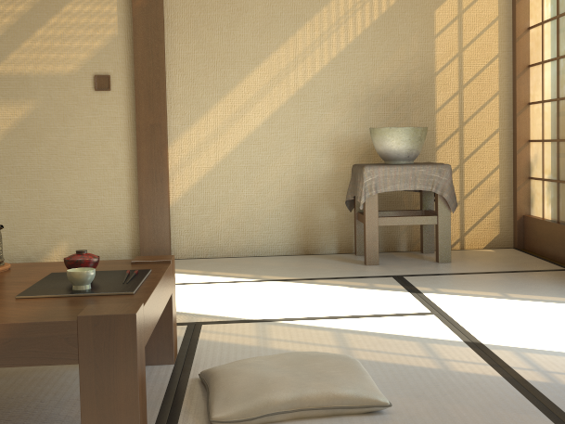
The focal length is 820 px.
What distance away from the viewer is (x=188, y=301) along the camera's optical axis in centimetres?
389

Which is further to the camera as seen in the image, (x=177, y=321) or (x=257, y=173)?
(x=257, y=173)

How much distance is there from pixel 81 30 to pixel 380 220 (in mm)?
2270

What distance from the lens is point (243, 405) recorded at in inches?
85.2

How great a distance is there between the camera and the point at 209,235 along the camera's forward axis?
17.9 ft

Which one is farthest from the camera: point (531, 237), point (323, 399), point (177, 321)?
point (531, 237)

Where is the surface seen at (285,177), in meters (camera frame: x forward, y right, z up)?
(5.45, 0.02, 0.23)

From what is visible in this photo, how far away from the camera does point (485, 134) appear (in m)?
5.49

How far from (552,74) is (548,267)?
4.08ft

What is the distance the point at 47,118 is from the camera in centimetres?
536

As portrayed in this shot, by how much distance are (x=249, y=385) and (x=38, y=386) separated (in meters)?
0.74

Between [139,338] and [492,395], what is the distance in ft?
3.37

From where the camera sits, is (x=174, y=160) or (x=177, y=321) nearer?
(x=177, y=321)

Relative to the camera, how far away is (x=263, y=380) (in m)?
2.27

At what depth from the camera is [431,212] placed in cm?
514

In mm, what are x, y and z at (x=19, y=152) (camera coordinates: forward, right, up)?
(5373, -1674, 380)

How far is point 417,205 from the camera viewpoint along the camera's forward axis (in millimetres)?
5507

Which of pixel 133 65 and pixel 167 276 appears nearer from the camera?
pixel 167 276

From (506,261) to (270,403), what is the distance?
3.05 m

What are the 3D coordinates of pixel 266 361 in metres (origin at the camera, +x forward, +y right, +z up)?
(2.48, -0.05, -0.45)

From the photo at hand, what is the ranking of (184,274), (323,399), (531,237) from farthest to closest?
(531,237) → (184,274) → (323,399)

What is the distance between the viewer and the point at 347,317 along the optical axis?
11.2ft

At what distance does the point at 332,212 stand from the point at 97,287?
332cm
